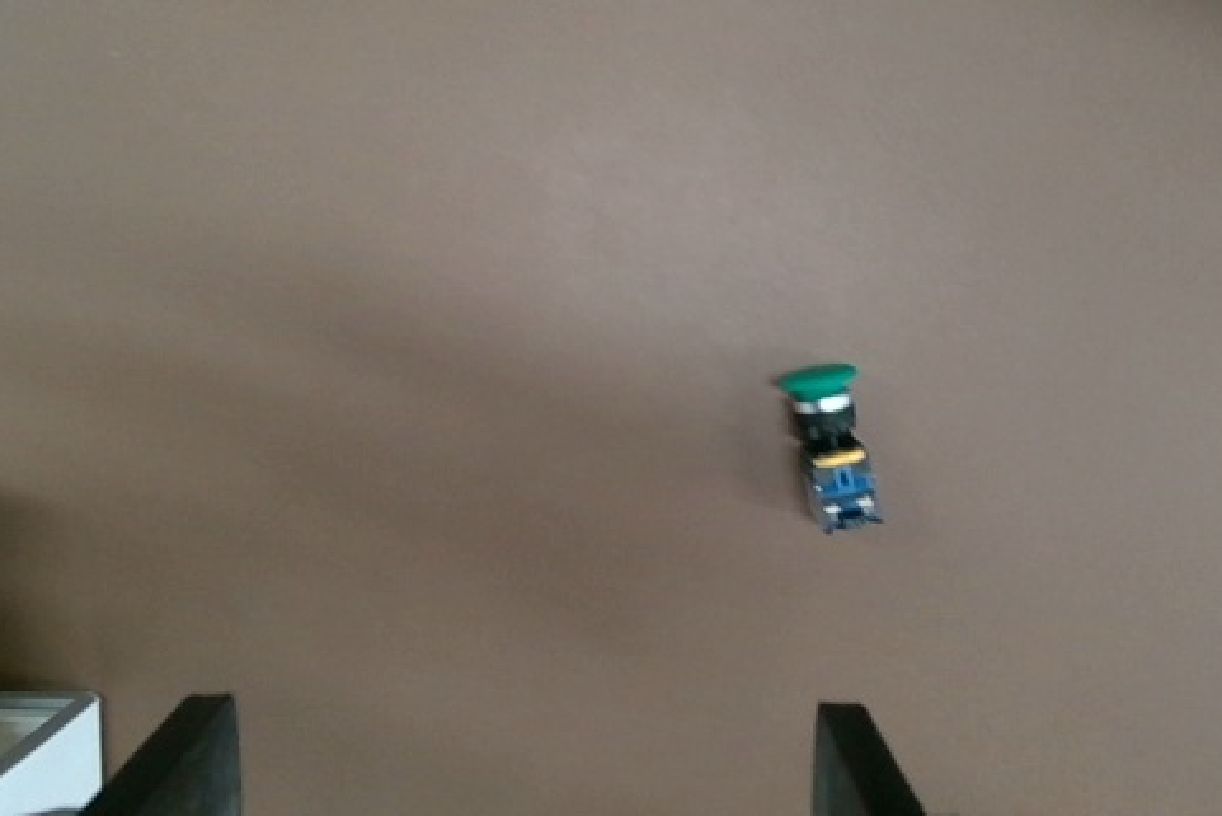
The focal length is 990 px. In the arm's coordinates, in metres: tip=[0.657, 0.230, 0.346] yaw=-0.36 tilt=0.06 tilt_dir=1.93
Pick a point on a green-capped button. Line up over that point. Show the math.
Green-capped button: pixel (829, 443)
Spot straight below the gripper: (599, 436)
Error right in the picture: about 0.112 m
Error up in the picture: about 0.000 m
Picture right, in the arm's axes = (cos(yaw), sin(yaw)) = (cos(-0.36), sin(-0.36)) = (0.936, -0.352)
Picture up, in the arm's axes = (-sin(yaw), cos(yaw)) = (0.352, 0.936)
Move = error right * picture right + error up * picture up = 0.112 * (0.936, -0.352) + 0.000 * (0.352, 0.936) = (0.105, -0.039) m
Goal = tip + move = (0.657, 0.230) + (0.105, -0.039) = (0.762, 0.191) m
Distance to move = sqrt(0.105^2 + (-0.039)^2) = 0.112 m
Already lined up (within 0.02 m)? 0.112 >= 0.02, so no
